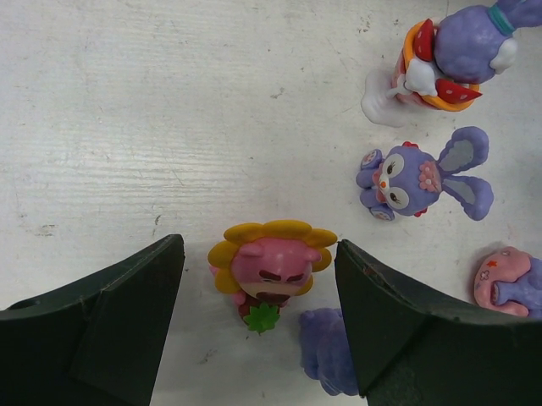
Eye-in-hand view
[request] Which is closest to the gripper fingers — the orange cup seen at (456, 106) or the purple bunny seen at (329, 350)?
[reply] purple bunny
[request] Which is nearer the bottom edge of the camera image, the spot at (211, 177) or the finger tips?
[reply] the finger tips
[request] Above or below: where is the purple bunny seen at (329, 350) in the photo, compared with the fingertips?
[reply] below
